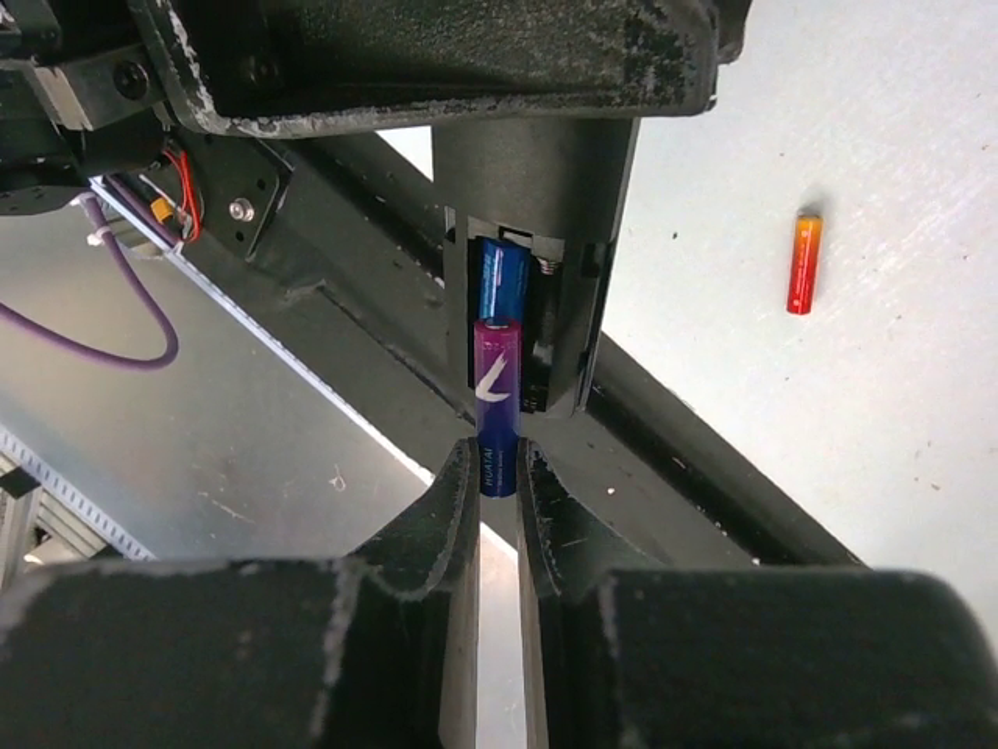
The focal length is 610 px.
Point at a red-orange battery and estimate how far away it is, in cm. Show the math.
Position in the image: (803, 262)
Edge pixels: (797, 314), (810, 215)
Span in the image = sqrt((810 - 797)**2 + (314 - 215)**2) = 100 px
Actual span ~ 4.4 cm
Depth = focal length * actual span / span in the image = 610 * 4.4 / 100 = 26.8 cm
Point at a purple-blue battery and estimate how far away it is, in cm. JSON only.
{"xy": [496, 390], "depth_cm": 13.6}
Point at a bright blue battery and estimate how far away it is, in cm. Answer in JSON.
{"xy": [502, 278], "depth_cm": 13.1}
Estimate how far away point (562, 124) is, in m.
0.103
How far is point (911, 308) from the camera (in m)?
0.265
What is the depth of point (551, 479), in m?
0.111
